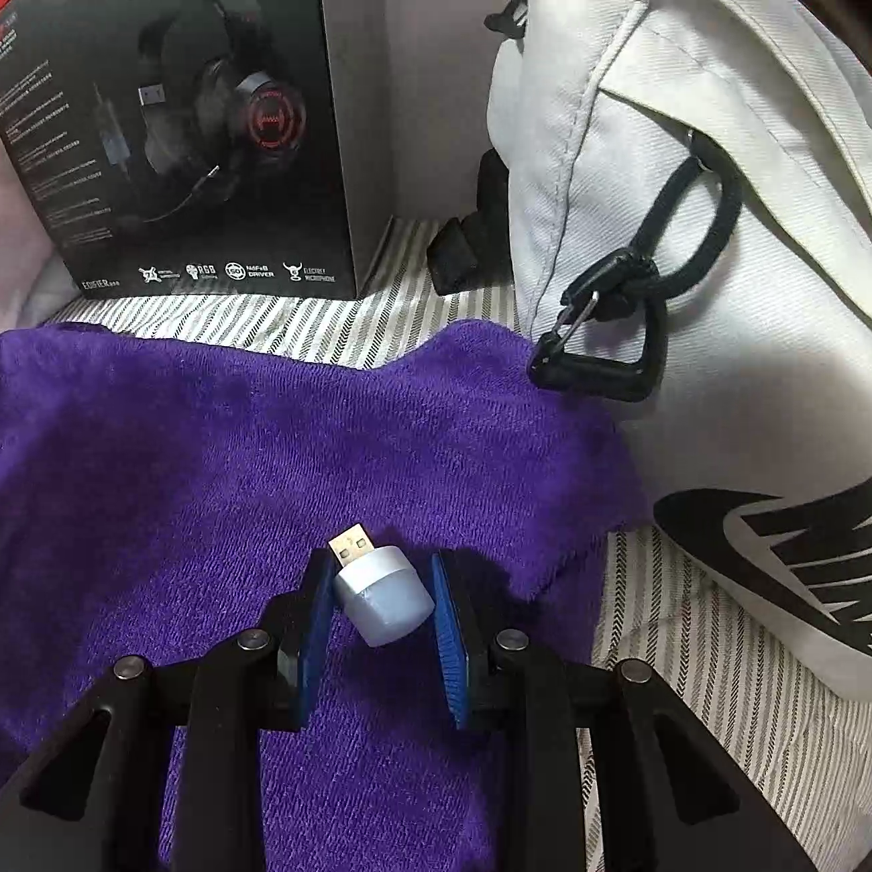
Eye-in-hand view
**Question:** Does a 4 centimetres opening suffice to grasp the small white USB plug light across its width?
**Answer:** Yes.

**Question:** the depth at the purple towel @ column 130, row 495? A rough figure will do. Write numbers in words.
**Answer:** Fifteen centimetres.

**Question:** Find the distance between the black headset box and the camera. A rough figure will do. Write numbers in words.
**Answer:** Thirteen centimetres.

**Question:** Say the depth of the small white USB plug light. A rough figure will do. Write numbers in words.
**Answer:** Ten centimetres.

